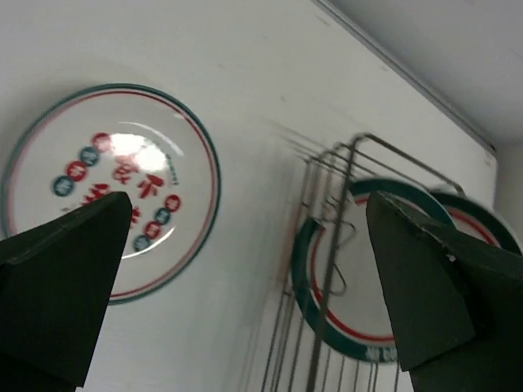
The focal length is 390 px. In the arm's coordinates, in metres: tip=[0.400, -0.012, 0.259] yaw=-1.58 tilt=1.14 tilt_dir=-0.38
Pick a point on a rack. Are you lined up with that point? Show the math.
Rack: at (300, 362)
Where the gripper would land if lowered straight down: (80, 200)
Gap right in the picture ≈ 0.262 m
Gap up in the picture ≈ -0.201 m
Picture right, in the arm's axes = (cos(yaw), sin(yaw)) = (cos(-1.58), sin(-1.58)) = (-0.009, -1.000)
Picture up, in the arm's axes = (-sin(yaw), cos(yaw)) = (1.000, -0.009)
Move = gap right × picture right + gap up × picture up = 0.262 × (-0.009, -1.000) + (-0.201) × (1.000, -0.009) = (-0.203, -0.260) m
Target = tip + move = (0.400, -0.012) + (-0.203, -0.260) = (0.197, -0.272) m
Distance to move = √((-0.203)² + (-0.260)²) = 0.330 m
Lined up (within 0.02 m)? 0.330 ≥ 0.02, so no
